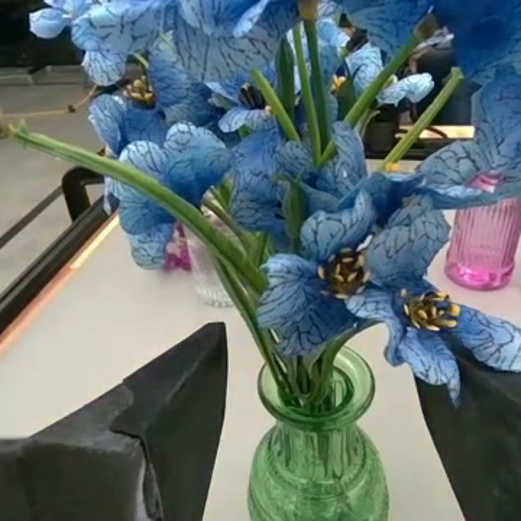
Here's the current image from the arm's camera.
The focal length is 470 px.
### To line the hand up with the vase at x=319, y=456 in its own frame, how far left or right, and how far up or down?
right 0.9 cm and down 9.6 cm

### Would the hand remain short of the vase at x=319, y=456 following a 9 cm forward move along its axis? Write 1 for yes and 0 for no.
0

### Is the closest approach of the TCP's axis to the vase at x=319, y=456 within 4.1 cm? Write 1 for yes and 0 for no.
0

